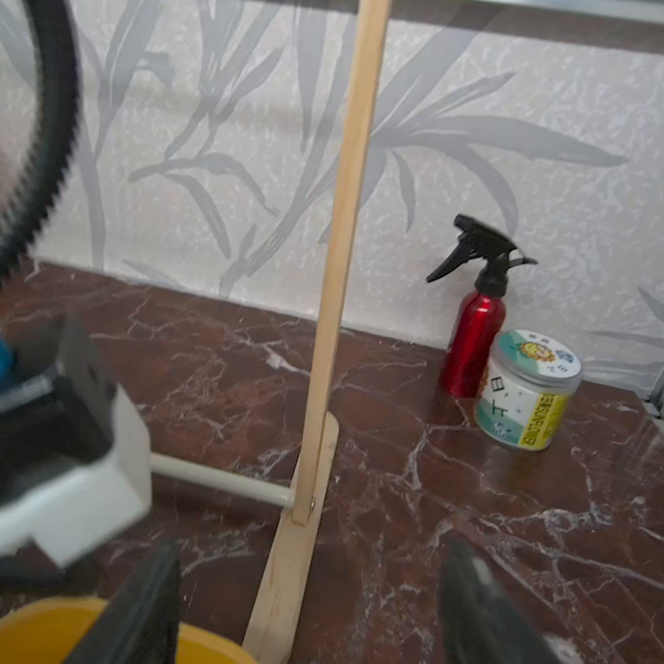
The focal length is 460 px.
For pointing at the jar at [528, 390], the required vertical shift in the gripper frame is down.
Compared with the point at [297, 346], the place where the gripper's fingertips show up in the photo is lower.
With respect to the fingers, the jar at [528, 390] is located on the right.
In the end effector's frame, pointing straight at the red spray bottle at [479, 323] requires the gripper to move down.
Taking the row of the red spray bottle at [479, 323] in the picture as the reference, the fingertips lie below it.
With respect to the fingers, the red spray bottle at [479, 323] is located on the right.
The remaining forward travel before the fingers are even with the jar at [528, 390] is 0.291 metres.
